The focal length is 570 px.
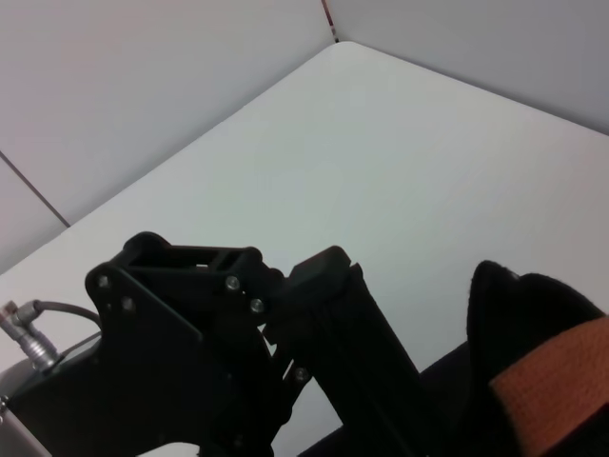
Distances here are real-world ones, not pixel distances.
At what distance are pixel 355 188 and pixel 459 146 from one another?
0.330 ft

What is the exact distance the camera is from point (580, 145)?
1.550 ft

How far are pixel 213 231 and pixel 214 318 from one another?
0.38 metres

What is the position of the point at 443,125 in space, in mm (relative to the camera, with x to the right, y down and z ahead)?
(127, -100, 551)

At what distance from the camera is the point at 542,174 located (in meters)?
0.46

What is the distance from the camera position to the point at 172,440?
0.20 metres

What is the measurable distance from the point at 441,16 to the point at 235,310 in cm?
48.1

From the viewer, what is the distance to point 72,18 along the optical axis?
1.889 ft

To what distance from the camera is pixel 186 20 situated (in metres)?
0.64

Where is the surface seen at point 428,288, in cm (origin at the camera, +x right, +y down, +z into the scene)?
(8.7, 4.3, 42.7)

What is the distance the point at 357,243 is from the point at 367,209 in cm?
3.9

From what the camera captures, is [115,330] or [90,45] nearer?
[115,330]

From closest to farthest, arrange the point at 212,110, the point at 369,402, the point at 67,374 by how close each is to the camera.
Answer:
the point at 369,402 → the point at 67,374 → the point at 212,110

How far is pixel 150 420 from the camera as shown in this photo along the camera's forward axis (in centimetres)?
20.2

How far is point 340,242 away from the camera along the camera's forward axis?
0.49 m

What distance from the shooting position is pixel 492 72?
55.8 centimetres

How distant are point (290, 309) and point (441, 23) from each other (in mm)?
484

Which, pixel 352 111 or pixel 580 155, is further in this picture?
pixel 352 111

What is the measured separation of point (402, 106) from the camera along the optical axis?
23.41 inches

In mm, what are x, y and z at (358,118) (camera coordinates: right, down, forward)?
(50, -117, 607)

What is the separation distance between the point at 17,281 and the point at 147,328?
501mm

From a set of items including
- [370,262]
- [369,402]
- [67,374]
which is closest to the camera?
[369,402]
